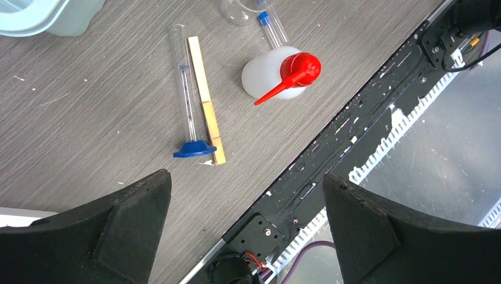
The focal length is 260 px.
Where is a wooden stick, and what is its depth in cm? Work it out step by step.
Position in the image: (220, 159)
Edges: (192, 37), (220, 164)
Apparent span = sqrt((220 - 192)^2 + (164 - 37)^2) = 130 px
Real span: about 17.4 cm
Distance = focal length * real span / apparent span = 260 * 17.4 / 130 = 34.8 cm
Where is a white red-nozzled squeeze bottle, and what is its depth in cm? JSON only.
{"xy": [284, 70], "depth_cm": 26.0}
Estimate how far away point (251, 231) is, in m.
0.411
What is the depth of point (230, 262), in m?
0.382
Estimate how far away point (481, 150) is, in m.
0.550
